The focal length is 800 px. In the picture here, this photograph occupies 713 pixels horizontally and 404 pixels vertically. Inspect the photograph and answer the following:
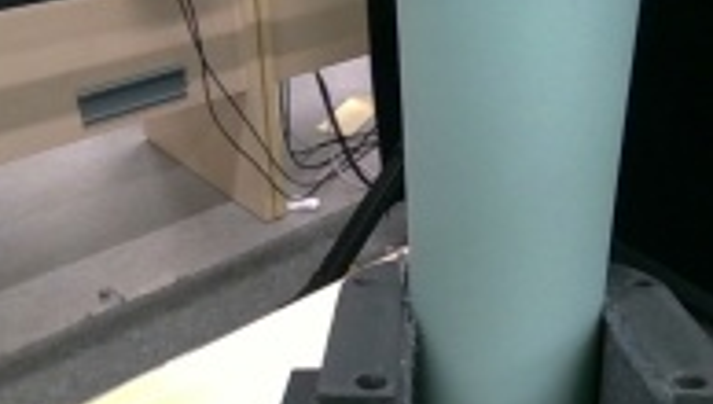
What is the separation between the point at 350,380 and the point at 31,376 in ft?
4.957

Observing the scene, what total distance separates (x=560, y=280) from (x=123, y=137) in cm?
227.9

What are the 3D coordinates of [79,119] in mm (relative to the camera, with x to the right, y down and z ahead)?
(-498, -145, 1503)

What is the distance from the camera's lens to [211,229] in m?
1.850

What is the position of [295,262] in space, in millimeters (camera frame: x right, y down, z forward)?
(-128, 133, 1733)

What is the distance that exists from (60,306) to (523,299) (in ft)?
5.420

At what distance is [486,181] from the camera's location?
83mm

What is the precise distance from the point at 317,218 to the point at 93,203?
0.539 m

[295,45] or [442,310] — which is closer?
[442,310]

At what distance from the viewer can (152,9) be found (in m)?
1.502

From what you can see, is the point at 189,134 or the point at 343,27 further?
the point at 189,134

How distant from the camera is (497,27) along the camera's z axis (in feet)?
0.258

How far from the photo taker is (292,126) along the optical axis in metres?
2.006

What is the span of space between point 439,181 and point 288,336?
0.511m

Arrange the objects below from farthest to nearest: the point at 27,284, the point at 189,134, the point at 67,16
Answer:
the point at 189,134, the point at 27,284, the point at 67,16

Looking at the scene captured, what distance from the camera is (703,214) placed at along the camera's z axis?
0.828 metres

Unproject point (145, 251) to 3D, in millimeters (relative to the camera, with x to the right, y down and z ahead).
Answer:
(-457, 112, 1776)

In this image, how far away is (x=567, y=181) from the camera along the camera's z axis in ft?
0.273

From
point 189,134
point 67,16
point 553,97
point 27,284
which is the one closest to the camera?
point 553,97

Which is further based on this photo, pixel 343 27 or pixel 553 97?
pixel 343 27

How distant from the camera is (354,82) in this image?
88.69 inches

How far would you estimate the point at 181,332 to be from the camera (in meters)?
1.541

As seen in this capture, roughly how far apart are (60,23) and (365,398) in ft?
4.799
